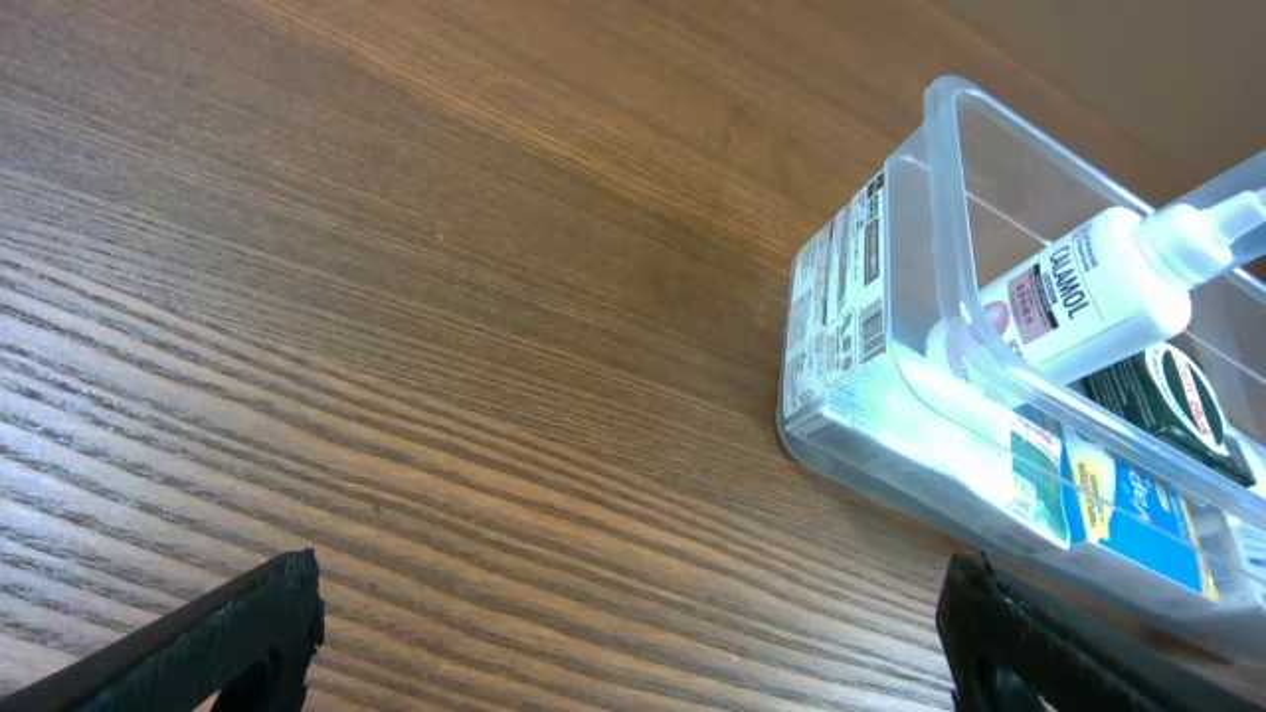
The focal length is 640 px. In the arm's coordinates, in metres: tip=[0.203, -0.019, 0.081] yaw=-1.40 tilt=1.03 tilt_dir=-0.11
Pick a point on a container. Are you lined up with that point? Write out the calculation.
Container: pixel (1100, 511)
Spot straight below the gripper: (476, 641)
Error right in the picture ~ 0.233 m
Error up in the picture ~ 0.056 m
Picture right, in the arm's axes = (cos(yaw), sin(yaw)) = (cos(-1.40), sin(-1.40)) = (0.170, -0.985)
Picture up, in the arm's axes = (-sin(yaw), cos(yaw)) = (0.985, 0.170)
Move = error right * picture right + error up * picture up = 0.233 * (0.170, -0.985) + 0.056 * (0.985, 0.170) = (0.095, -0.220) m
Target = tip + move = (0.203, -0.019) + (0.095, -0.220) = (0.298, -0.239) m
Distance to move = sqrt(0.095**2 + (-0.220)**2) = 0.240 m
Lined up (within 0.02 m)? 0.240 >= 0.02, so no
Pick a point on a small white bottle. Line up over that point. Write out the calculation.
Small white bottle: pixel (1092, 299)
Spot straight below the gripper: (476, 641)
Error right in the picture ~ 0.189 m
Error up in the picture ~ 0.117 m
Picture right, in the arm's axes = (cos(yaw), sin(yaw)) = (cos(-1.40), sin(-1.40)) = (0.170, -0.985)
Picture up, in the arm's axes = (-sin(yaw), cos(yaw)) = (0.985, 0.170)
Move = error right * picture right + error up * picture up = 0.189 * (0.170, -0.985) + 0.117 * (0.985, 0.170) = (0.147, -0.166) m
Target = tip + move = (0.203, -0.019) + (0.147, -0.166) = (0.350, -0.185) m
Distance to move = sqrt(0.147**2 + (-0.166)**2) = 0.222 m
Lined up to begin with (within 0.02 m)? 0.222 >= 0.02, so no
